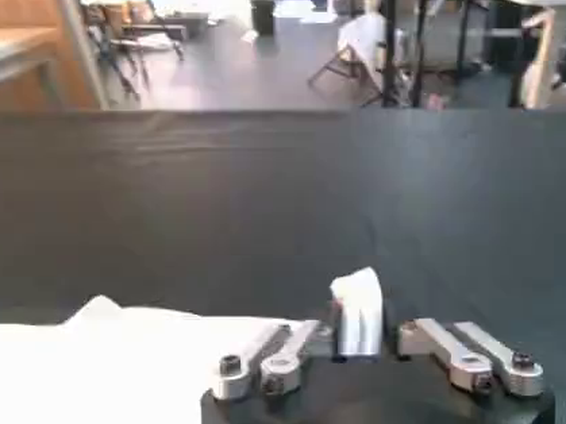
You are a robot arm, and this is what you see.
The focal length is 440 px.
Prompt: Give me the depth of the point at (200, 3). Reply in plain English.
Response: I'd estimate 570.9 centimeters.

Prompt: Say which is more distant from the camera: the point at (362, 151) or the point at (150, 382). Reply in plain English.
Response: The point at (362, 151), by depth.

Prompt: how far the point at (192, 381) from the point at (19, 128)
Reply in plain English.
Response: Roughly 44.6 centimeters.

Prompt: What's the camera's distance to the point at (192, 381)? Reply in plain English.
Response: Depth: 21.3 centimeters.

